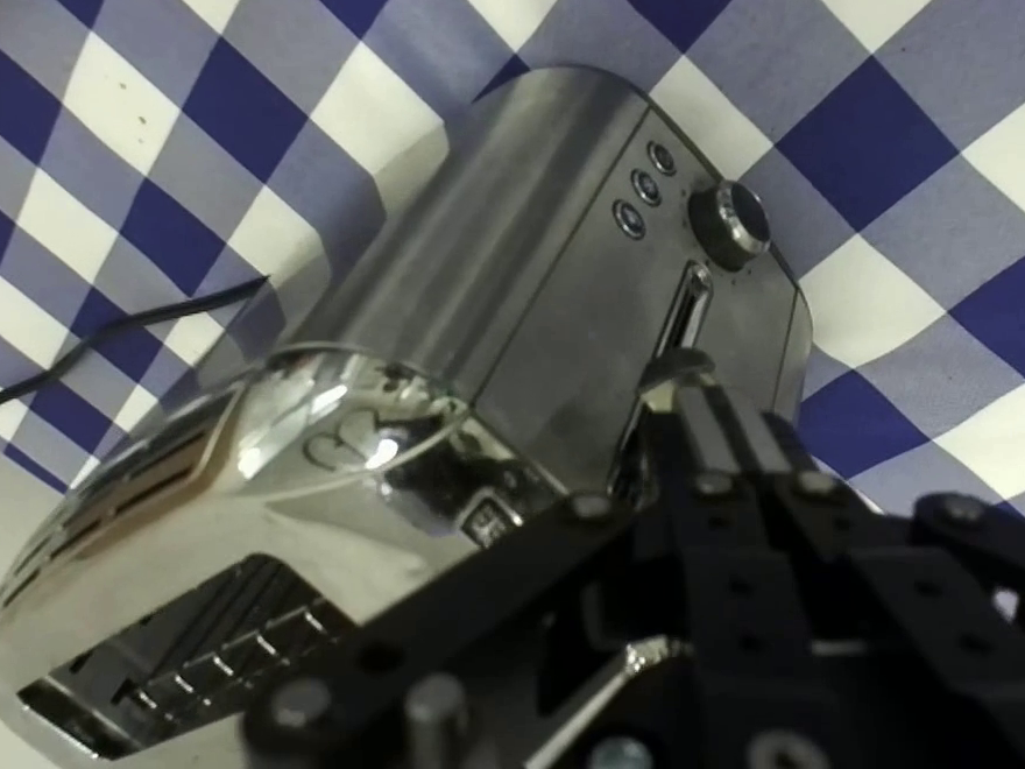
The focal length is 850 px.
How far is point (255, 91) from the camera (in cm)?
34.4
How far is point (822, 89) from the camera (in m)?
0.283
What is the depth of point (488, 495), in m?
0.174
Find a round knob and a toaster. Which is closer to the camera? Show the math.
Round knob: at (729, 219), depth: about 26.3 cm
Toaster: at (403, 406), depth: about 17.3 cm
Depths: 17.3 < 26.3
Closer: toaster
